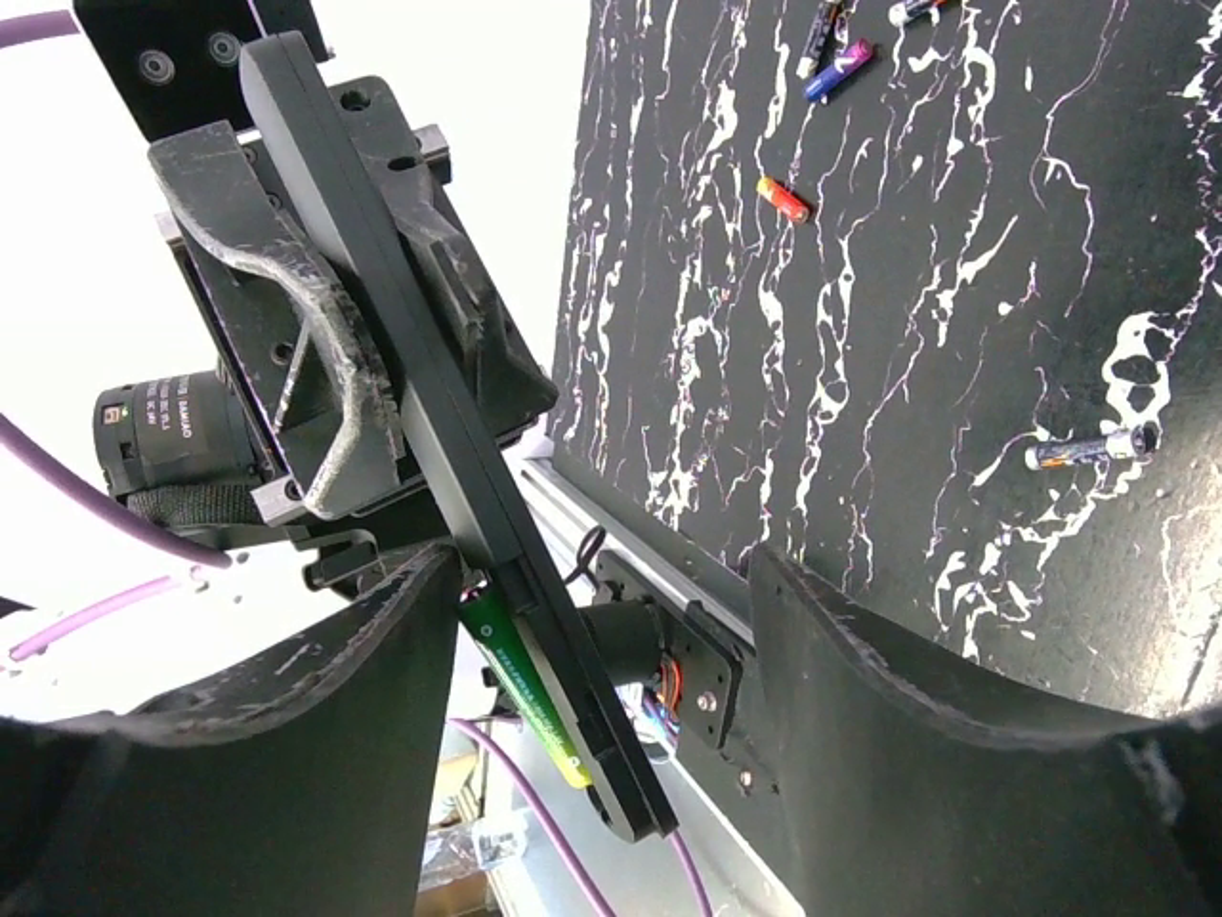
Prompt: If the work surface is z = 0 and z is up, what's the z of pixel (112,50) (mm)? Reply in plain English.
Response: Measured up from the work surface, pixel (112,50) is at 326 millimeters.

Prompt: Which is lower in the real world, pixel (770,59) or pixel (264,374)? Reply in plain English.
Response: Of pixel (770,59) and pixel (264,374), pixel (770,59) is lower.

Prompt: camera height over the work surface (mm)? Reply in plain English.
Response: The camera is 306 millimeters above the work surface.

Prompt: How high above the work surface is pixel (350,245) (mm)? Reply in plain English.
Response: Measured up from the work surface, pixel (350,245) is at 286 millimeters.

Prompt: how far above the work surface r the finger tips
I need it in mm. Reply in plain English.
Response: To bring its tips level with the work surface, the hand must descend 237 millimeters.

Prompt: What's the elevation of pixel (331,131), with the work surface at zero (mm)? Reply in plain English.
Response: Measured up from the work surface, pixel (331,131) is at 288 millimeters.

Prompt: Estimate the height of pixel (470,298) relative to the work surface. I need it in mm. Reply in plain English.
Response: Relative to the work surface, the height of pixel (470,298) is 271 millimeters.

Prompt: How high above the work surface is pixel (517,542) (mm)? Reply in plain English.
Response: Pixel (517,542) is 262 millimeters above the work surface.

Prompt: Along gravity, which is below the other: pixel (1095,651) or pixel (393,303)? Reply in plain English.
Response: Of pixel (1095,651) and pixel (393,303), pixel (1095,651) is lower.

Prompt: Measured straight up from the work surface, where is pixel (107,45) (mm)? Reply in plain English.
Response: Relative to the work surface, the height of pixel (107,45) is 327 millimeters.

